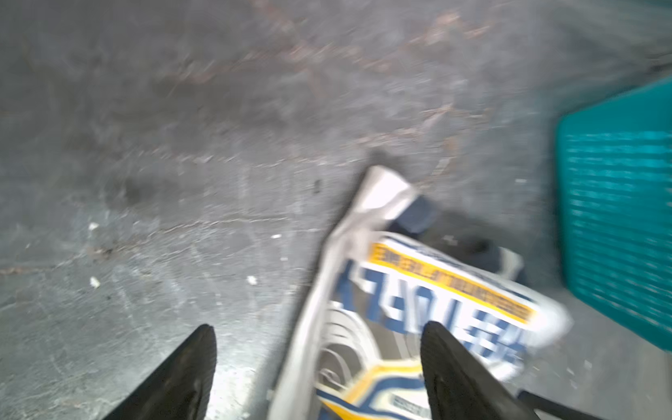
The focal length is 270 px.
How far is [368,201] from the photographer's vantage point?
179 mm

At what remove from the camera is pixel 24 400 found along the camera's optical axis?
0.113 metres

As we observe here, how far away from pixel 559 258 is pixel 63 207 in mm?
427

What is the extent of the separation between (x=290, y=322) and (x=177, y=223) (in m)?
0.086

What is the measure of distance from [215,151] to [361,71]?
10.3cm

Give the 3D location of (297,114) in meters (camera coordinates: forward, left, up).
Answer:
(0.155, 0.023, 0.052)

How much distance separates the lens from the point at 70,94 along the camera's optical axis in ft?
0.344

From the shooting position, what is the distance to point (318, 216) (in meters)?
0.170

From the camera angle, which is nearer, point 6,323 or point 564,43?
point 6,323

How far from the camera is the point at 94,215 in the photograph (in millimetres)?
115

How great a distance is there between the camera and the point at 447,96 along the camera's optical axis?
0.695ft

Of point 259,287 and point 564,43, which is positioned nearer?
point 259,287

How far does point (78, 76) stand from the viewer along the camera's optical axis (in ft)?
0.345

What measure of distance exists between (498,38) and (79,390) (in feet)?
1.156

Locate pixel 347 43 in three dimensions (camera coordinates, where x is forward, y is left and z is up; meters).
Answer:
(0.165, -0.007, 0.098)

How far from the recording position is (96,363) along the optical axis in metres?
0.124

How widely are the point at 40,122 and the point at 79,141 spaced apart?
1.4cm

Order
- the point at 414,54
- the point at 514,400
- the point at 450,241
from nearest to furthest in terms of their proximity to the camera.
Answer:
1. the point at 514,400
2. the point at 414,54
3. the point at 450,241

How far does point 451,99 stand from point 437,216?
8.7 cm

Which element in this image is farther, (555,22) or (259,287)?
(555,22)

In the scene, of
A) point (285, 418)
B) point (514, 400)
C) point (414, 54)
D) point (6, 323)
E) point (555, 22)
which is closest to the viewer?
point (514, 400)

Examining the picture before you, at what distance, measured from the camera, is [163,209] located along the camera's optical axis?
128mm

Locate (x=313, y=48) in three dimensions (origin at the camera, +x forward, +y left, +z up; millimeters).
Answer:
(154, 13, 90)
